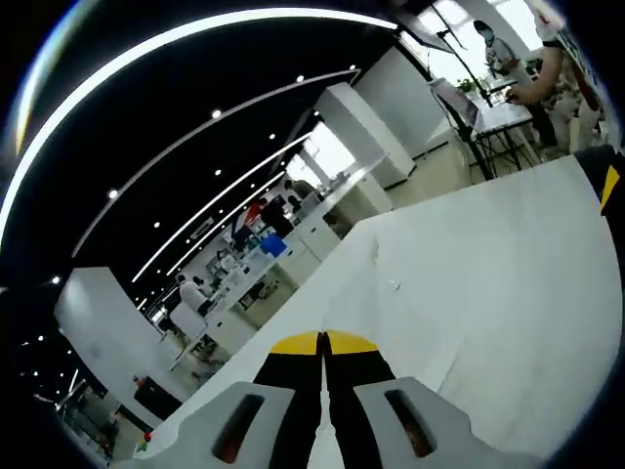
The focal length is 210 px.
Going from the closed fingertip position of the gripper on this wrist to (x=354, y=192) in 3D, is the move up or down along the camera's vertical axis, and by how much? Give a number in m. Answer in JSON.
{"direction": "up", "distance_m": 0.750}

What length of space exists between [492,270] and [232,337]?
7.970 feet

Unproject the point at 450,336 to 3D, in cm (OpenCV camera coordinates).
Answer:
(23.9, 18.3, 28.6)

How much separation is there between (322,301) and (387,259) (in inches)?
11.50

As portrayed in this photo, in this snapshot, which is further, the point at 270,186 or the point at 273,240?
the point at 270,186

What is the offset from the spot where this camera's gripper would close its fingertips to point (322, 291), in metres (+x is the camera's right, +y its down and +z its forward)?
(0.020, 0.183, 0.716)

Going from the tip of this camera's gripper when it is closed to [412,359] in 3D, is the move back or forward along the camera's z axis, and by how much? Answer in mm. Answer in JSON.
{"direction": "forward", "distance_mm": 185}

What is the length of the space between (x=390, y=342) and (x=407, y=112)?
476.0 centimetres

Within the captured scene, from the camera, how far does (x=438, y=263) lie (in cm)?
46.5

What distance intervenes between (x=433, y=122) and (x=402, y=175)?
1.42 metres

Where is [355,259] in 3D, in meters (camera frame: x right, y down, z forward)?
(0.157, 0.101, 0.860)

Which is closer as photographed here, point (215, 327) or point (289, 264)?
point (215, 327)

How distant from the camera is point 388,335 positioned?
408 mm

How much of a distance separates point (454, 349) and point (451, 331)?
0.131ft

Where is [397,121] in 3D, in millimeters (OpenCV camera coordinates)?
(1817, -2598, 3987)

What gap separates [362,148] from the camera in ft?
13.81

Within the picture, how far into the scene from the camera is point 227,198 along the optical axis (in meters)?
5.30

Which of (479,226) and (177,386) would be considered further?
(177,386)

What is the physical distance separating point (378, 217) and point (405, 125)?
407.6cm

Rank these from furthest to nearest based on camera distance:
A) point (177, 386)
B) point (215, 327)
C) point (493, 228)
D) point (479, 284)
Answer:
point (215, 327)
point (177, 386)
point (493, 228)
point (479, 284)

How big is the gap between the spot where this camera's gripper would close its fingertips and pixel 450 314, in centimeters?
34.6

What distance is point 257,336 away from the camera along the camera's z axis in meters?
0.91

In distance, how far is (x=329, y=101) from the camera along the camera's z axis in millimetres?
3884

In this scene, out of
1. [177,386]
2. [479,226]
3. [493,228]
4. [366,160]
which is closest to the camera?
[493,228]

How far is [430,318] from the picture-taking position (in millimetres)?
360

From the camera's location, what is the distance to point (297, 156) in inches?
213.33

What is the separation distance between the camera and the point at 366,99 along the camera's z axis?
410.1 cm
